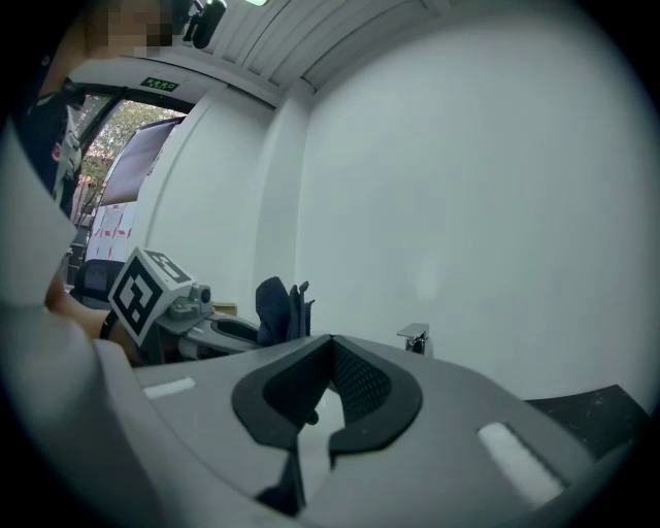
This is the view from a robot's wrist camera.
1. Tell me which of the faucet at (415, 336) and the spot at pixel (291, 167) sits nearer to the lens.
the faucet at (415, 336)
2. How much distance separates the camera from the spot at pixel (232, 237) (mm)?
806 mm
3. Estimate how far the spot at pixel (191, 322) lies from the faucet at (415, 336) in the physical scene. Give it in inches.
12.5 in
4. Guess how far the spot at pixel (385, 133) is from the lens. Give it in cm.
46.5 cm
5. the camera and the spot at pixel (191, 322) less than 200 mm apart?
yes
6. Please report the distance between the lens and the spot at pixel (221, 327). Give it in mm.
149 mm
